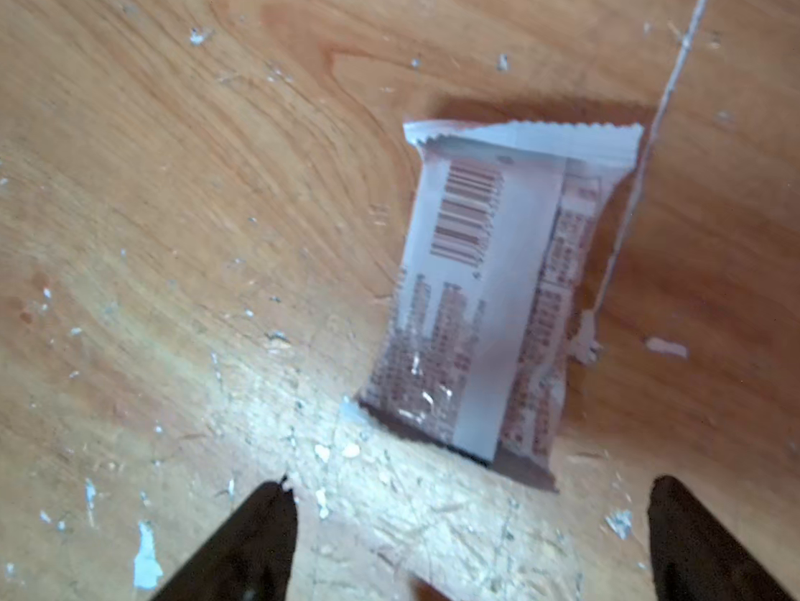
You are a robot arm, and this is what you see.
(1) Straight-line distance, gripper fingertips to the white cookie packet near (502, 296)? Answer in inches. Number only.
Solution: 1.7
